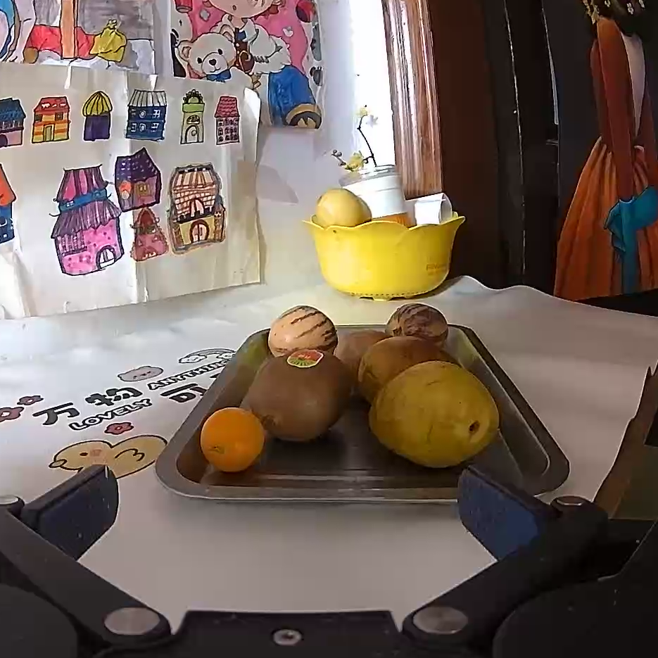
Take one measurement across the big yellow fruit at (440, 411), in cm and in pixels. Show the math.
Physical span ≈ 5.6 cm
Opposite edges: (391, 449), (480, 382)
Apparent span = √((480 − 391)² + (449 − 382)²) = 111 px
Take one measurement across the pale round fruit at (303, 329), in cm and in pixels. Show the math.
Physical span ≈ 5.2 cm
Opposite edges: (270, 331), (336, 328)
Apparent span = √((336 − 270)² + (331 − 328)²) = 66 px
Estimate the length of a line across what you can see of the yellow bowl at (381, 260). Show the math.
Physical span ≈ 16.6 cm
Opposite edges: (319, 261), (450, 256)
Apparent span = √((450 − 319)² + (261 − 256)²) = 131 px
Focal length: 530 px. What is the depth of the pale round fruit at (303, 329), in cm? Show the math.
Distance = focal length × physical span ÷ apparent span = 530 × 5.2 ÷ 66 = 41.8 cm
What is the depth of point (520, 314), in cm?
55.6
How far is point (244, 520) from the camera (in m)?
0.23
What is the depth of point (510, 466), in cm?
25.3
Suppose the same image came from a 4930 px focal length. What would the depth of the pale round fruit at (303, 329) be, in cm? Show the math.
Distance = focal length × physical span ÷ apparent span = 4930 × 5.2 ÷ 66 = 388.4 cm
